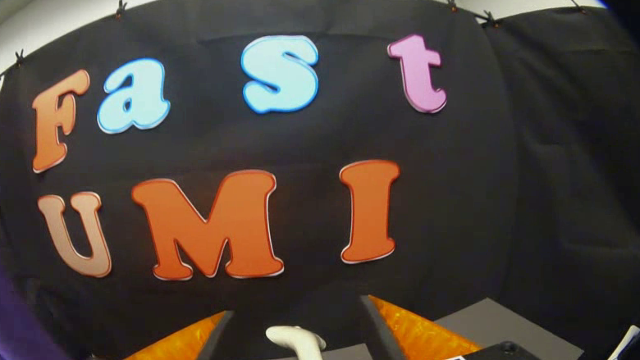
Find the real distance, not the image one, between pixel x=72, y=192 and pixel x=326, y=244. [centimetres] No need to be exact. 77 centimeters.
Find the real distance, not the image one, between pixel x=261, y=52 and pixel x=221, y=75. [centimetres] No need to be exact. 13 centimeters.
Find the real distance, not the image one, between pixel x=431, y=84 and pixel x=411, y=221. [centimetres] No need to be exact. 48 centimeters.
Could you check if pixel x=72, y=192 is closer to the camera than 30 centimeters? (Y/N) N.
Which is farther from the spot the photo was taken from, pixel x=411, y=221 or pixel x=221, y=75? Pixel x=411, y=221.
Depth estimate for pixel x=326, y=244, please. [centimetres] No need to be exact. 68 centimeters.
depth from camera for pixel x=431, y=84
[centimetres] No need to be exact. 73 centimeters.
